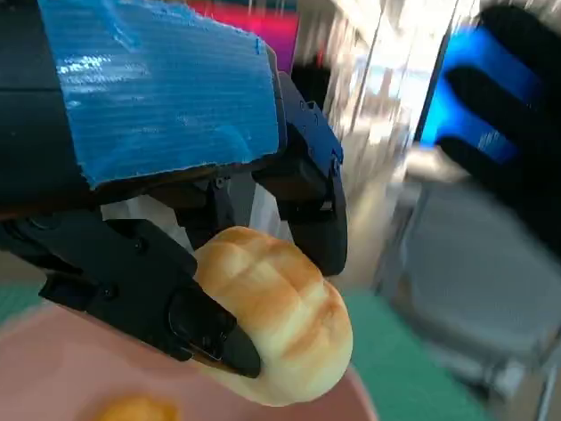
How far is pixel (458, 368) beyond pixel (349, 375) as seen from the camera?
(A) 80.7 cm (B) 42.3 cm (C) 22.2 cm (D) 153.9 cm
(A)
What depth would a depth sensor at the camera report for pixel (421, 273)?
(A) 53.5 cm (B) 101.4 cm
(B)
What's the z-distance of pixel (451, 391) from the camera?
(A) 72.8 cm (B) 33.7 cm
(B)
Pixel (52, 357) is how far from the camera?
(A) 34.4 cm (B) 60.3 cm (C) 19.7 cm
(C)
